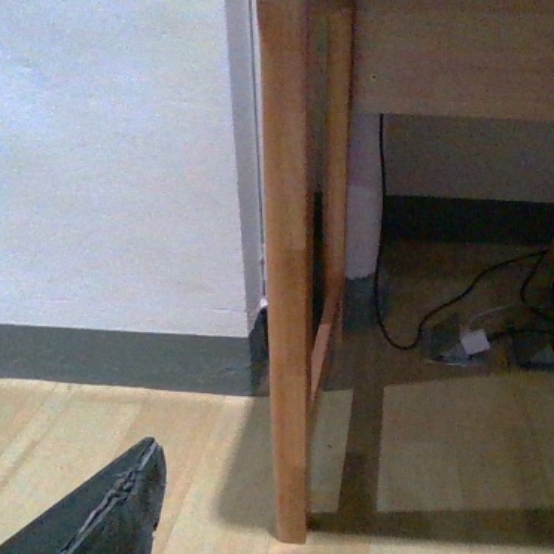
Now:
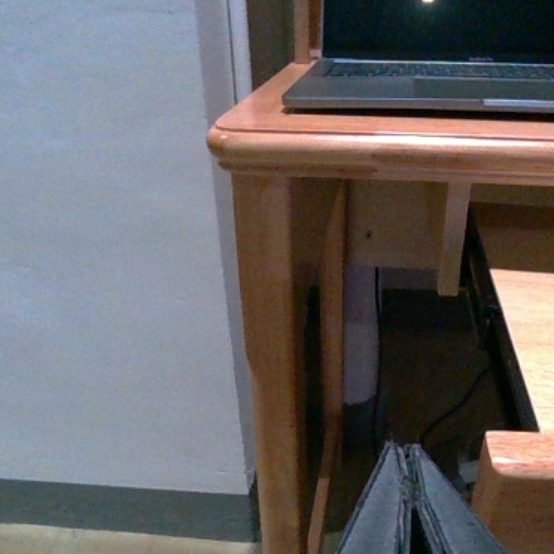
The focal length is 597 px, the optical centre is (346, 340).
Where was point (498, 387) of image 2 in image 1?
moved
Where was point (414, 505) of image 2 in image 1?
on the gripper
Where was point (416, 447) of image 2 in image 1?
on the gripper
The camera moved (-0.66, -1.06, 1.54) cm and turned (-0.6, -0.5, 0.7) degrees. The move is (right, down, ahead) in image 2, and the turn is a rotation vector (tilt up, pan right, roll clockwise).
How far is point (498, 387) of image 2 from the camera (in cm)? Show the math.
Same point in image 1: it moved, so can't triangulate
Depth by eye ≈ 28.4 cm
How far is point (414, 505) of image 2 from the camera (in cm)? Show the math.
Same point in image 1: it moves with the camera, so can't triangulate
Depth by eye ≈ 8.3 cm
